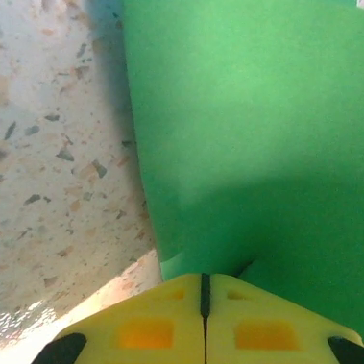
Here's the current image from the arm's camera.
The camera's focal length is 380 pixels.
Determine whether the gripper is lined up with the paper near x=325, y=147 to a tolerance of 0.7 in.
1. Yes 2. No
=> 2
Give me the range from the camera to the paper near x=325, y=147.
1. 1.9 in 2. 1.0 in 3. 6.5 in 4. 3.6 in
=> 4
